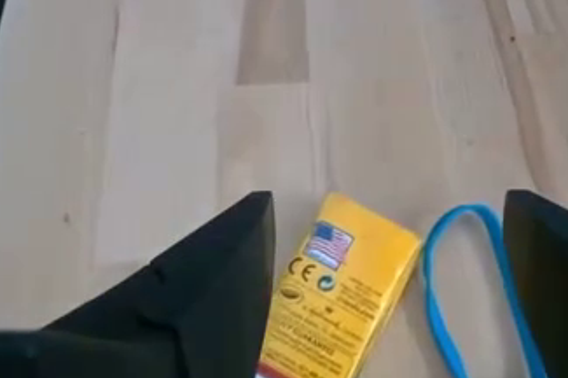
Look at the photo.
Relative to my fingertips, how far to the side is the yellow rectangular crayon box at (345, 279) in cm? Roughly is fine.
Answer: left by 1 cm
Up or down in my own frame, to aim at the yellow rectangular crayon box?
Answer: down
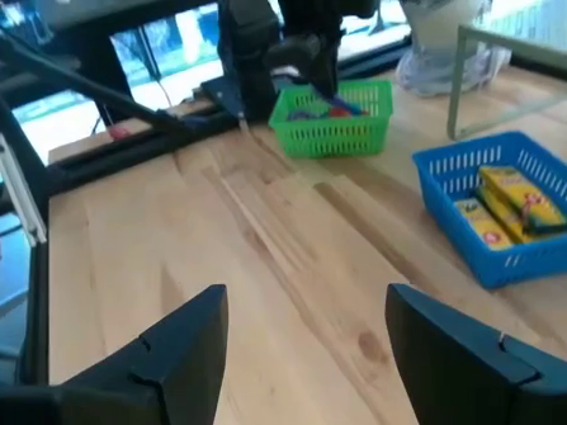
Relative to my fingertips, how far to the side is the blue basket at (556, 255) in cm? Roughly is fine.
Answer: right by 20 cm
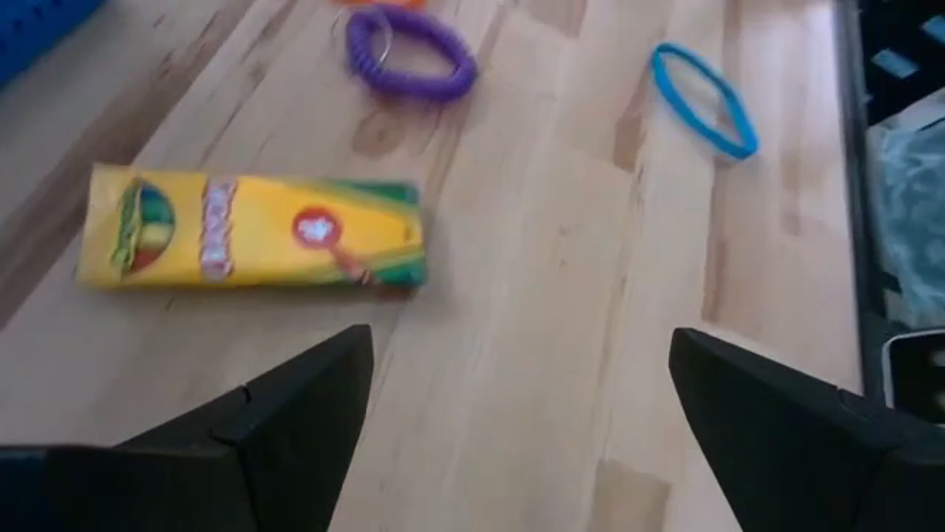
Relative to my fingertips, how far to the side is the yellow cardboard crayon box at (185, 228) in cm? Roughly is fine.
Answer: left by 9 cm
